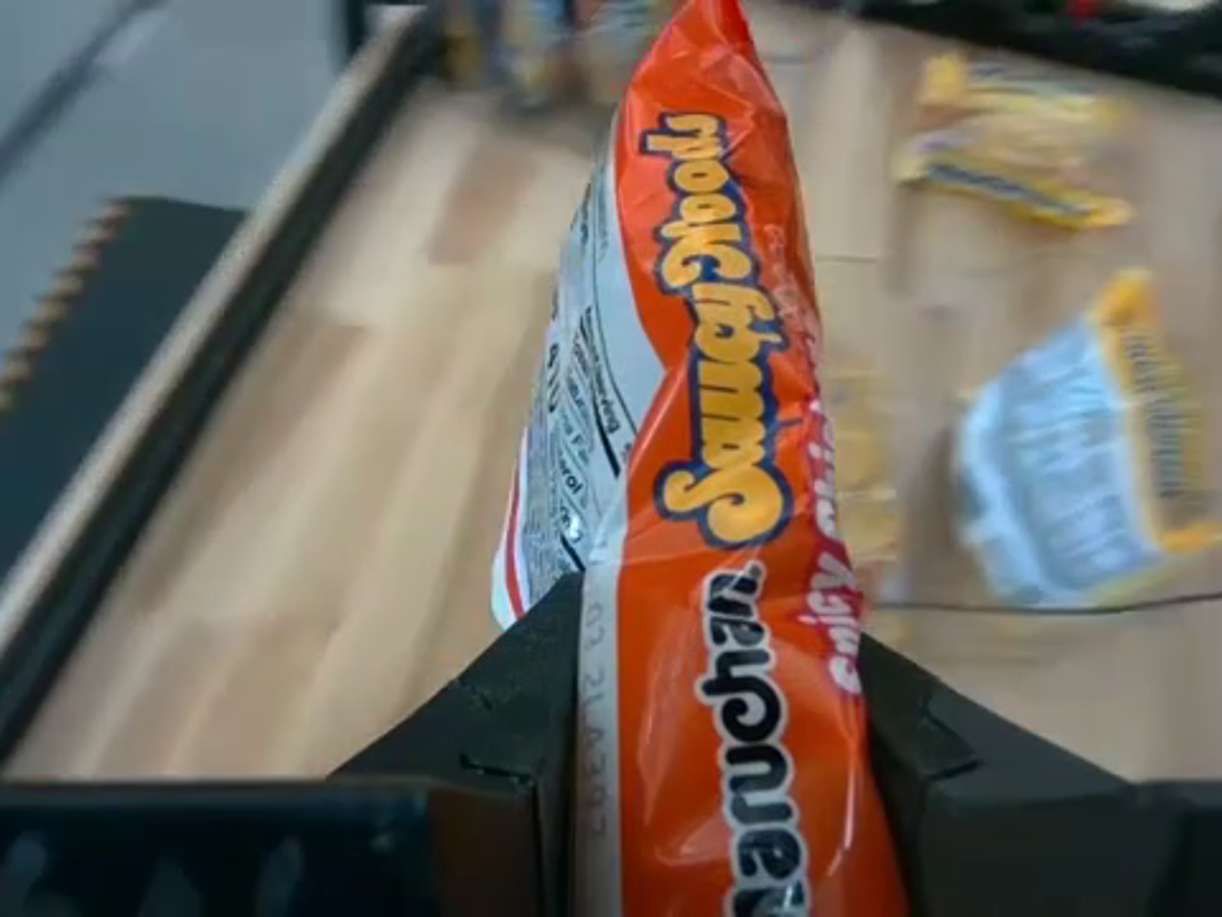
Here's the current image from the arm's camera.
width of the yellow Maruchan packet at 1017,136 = 0.115m
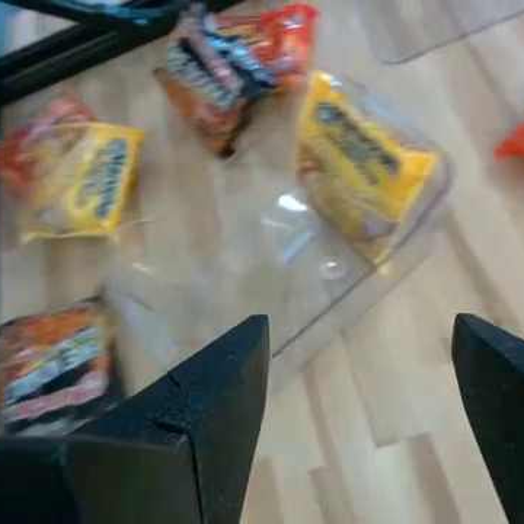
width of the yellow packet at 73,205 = 0.105m
